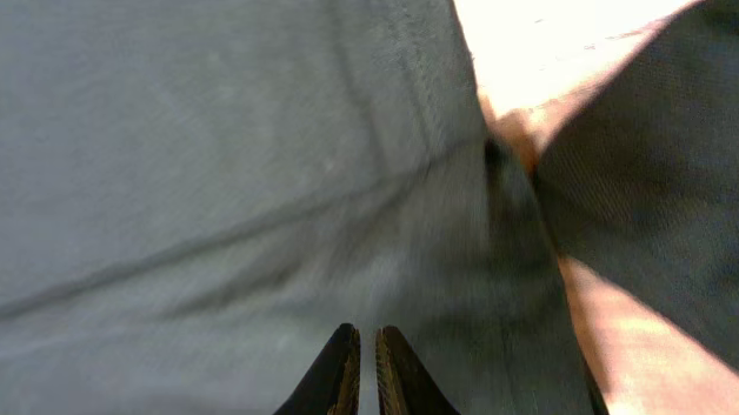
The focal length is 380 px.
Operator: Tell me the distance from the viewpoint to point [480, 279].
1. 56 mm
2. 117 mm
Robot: 2
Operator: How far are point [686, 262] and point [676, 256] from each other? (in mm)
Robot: 3 mm.
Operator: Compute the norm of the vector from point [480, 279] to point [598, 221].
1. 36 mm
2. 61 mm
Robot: 1
